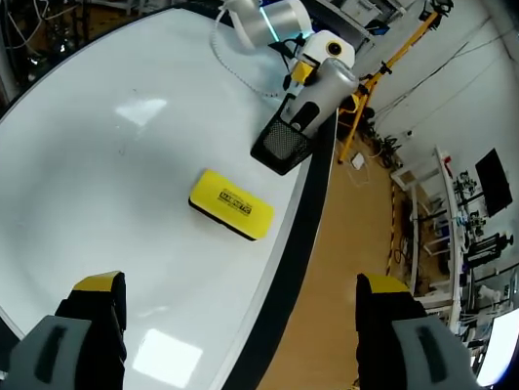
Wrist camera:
Operator: distance from the holder @ (290, 140) to the eraser @ (231, 204)?
A) 4.7 in
B) 9.3 in
Robot: A) 4.7 in
Operator: Find the distance between the holder and the camera.
A) 10.9 in
B) 17.1 in
Robot: A) 10.9 in
Operator: Does the eraser measure less than 1 in from side to side?
A) Yes
B) No
Robot: B) No
Operator: What is the longest measurement of the eraser?
A) 8.6 in
B) 16.4 in
C) 4.5 in
D) 2.3 in
Robot: C) 4.5 in
